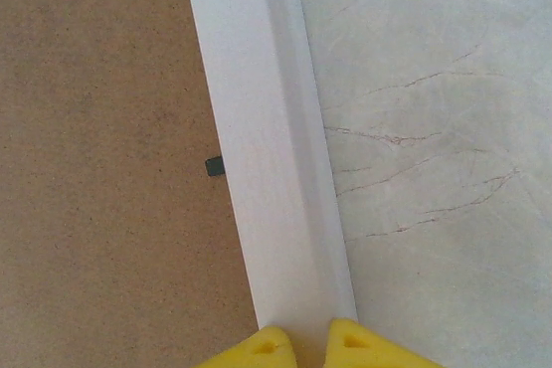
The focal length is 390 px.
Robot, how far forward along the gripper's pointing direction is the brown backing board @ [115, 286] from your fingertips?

1.8in

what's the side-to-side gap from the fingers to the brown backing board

Left: 2.7in

